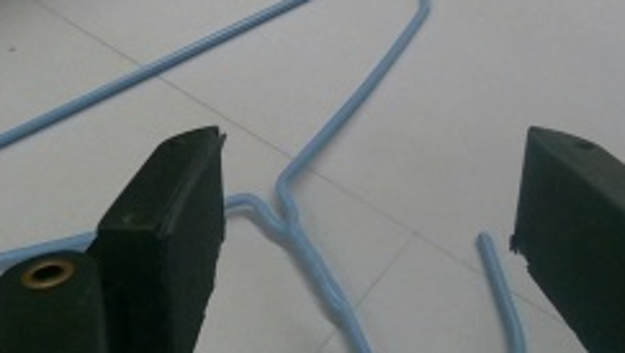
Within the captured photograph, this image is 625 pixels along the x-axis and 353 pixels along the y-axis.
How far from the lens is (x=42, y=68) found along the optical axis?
0.890ft

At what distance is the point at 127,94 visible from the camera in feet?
0.83

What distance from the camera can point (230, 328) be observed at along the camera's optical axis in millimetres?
181

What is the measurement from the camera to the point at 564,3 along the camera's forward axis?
264mm

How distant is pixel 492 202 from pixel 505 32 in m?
0.10

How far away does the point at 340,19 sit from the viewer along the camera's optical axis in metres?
0.27

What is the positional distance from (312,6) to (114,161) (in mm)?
125

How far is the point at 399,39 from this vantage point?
25.7 centimetres

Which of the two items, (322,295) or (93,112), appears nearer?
(322,295)

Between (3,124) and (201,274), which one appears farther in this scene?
(3,124)

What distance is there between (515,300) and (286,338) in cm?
7.3

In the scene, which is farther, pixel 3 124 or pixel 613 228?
pixel 3 124

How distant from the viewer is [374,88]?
0.24 metres

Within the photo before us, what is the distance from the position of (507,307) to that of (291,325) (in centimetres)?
6.7

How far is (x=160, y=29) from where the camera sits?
0.28 meters

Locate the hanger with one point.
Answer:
(338,122)

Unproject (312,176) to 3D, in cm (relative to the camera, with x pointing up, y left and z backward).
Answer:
(0.0, 0.0, -21.5)

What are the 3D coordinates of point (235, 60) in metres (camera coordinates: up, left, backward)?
(0.054, 0.036, -0.261)
